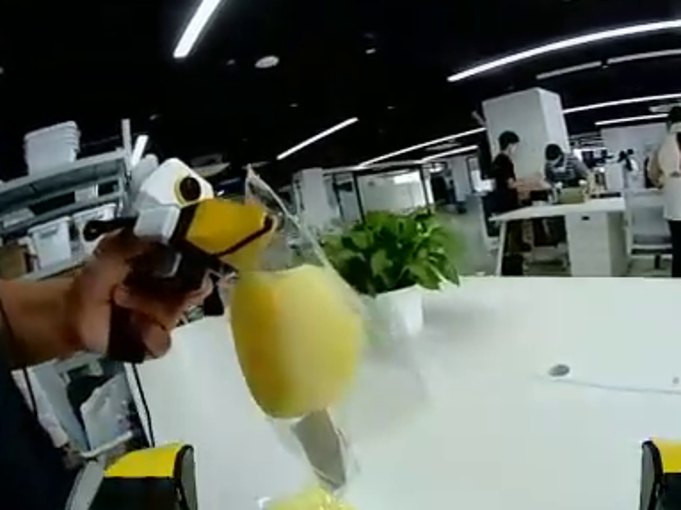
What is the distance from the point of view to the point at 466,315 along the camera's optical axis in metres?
0.94

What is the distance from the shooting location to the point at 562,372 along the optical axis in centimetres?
53.6

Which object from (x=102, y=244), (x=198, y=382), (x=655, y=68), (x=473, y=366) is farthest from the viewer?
(x=655, y=68)

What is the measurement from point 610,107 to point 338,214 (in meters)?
5.24

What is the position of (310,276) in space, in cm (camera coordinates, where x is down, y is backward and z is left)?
(0.9, -16.4, 1.3)

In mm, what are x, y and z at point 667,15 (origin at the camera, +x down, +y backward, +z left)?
(-2510, -2001, -2935)

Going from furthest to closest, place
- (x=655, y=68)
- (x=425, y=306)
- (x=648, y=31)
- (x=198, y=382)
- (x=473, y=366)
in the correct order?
1. (x=655, y=68)
2. (x=648, y=31)
3. (x=425, y=306)
4. (x=198, y=382)
5. (x=473, y=366)

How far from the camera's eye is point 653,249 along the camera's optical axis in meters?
2.32

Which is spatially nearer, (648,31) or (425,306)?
(425,306)

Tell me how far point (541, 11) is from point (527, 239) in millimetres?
2495

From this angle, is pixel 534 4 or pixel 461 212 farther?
pixel 461 212

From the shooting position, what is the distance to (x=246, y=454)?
0.56 metres

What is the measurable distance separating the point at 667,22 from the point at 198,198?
4.27 m

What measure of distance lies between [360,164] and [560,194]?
3216mm

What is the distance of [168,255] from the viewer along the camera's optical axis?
0.22 metres

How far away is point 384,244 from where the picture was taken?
0.86 metres

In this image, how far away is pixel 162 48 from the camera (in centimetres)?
256.6

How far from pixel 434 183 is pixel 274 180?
2.57 m

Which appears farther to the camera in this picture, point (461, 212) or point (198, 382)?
point (461, 212)

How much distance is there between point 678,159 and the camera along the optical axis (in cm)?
165.1

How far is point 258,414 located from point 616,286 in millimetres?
961

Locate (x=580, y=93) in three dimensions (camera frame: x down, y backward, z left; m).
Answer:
(-3.005, -5.179, -4.036)

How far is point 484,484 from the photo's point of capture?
1.168 feet
